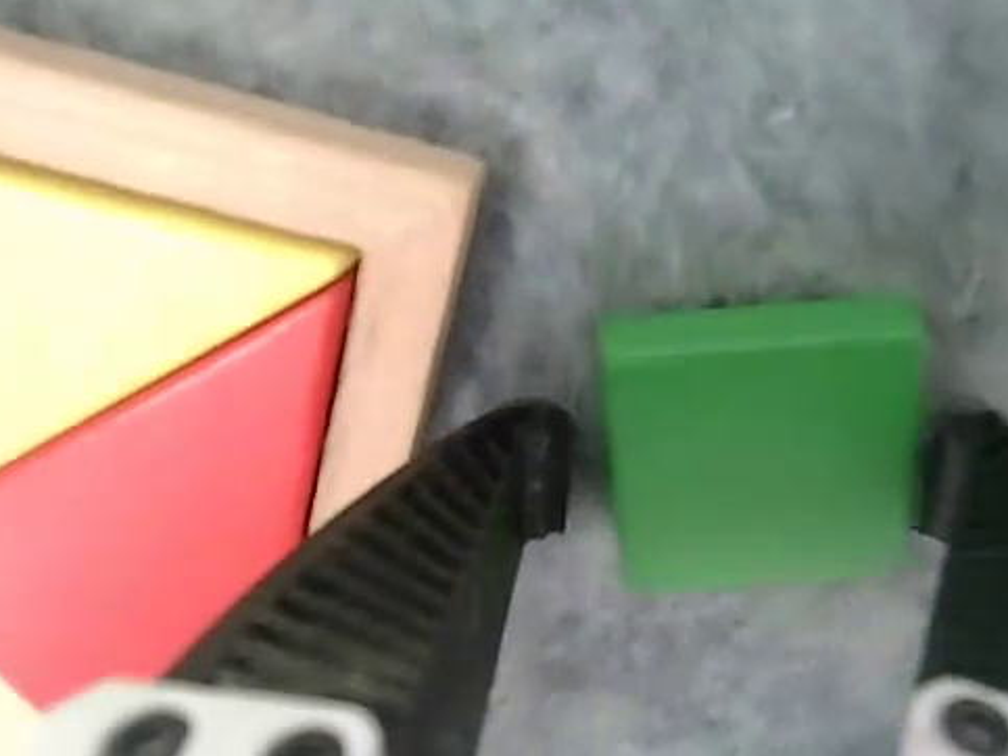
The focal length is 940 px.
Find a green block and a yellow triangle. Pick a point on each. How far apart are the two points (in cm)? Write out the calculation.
Green block: pixel (764, 424), depth ~ 10.7 cm
Yellow triangle: pixel (90, 289), depth ~ 9.7 cm
Offset across the image ~ 7.3 cm
Depth offset = 10.7 - 9.7 = 1.0 cm
Total distance = sqrt(offset across the image**2 + depth offset**2) = sqrt(7.3**2 + 1.0**2) = 7.4 cm
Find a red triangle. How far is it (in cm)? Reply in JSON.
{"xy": [101, 550], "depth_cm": 10.9}
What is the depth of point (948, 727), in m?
0.07
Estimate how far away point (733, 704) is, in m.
0.13
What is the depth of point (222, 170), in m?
0.09
